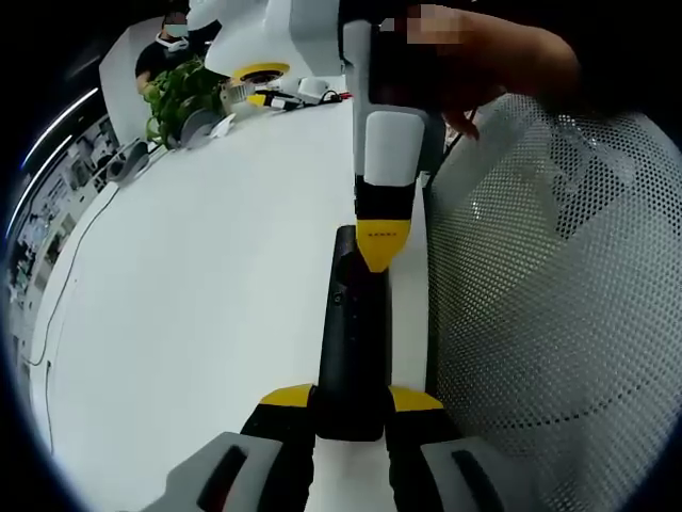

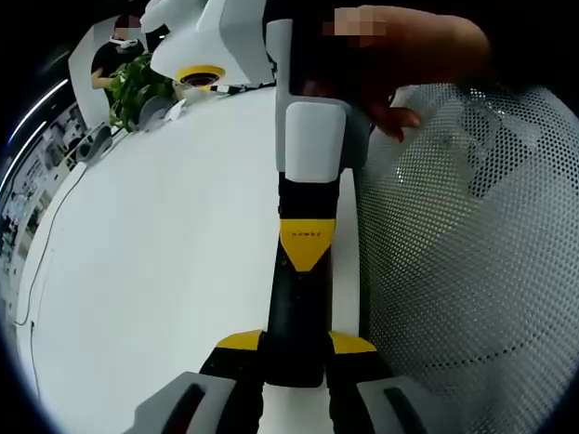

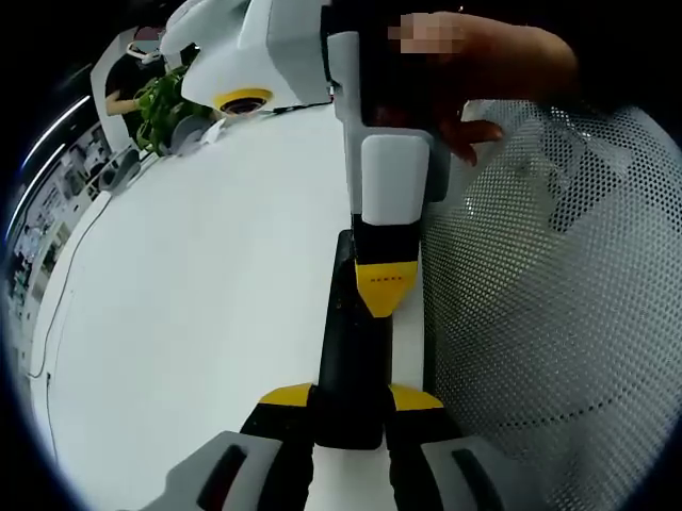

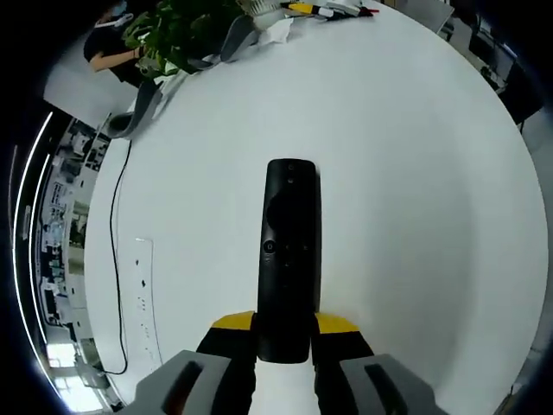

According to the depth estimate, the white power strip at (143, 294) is 7.4 inches from the camera.
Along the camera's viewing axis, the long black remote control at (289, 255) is 4.6 inches out.
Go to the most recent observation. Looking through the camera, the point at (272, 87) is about 7.3 inches away.
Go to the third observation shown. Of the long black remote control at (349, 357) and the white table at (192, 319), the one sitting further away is the white table.
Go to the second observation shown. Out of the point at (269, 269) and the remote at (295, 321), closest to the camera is the remote at (295, 321).
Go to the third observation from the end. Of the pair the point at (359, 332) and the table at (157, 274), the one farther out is the table at (157, 274).
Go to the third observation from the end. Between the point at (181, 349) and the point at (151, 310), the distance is 1.8 inches.
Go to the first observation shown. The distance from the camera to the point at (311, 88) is 16.2 inches.
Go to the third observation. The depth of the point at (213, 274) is 6.7 inches.
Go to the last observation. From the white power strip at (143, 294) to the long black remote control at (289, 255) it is 9.3 inches.
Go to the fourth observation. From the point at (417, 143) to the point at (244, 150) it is 6.7 inches.
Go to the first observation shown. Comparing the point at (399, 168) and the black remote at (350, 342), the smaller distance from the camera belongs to the point at (399, 168).
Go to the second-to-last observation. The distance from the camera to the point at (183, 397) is 4.3 inches.
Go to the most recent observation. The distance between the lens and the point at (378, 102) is 5.6 inches.
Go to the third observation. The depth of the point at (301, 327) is 5.7 inches.
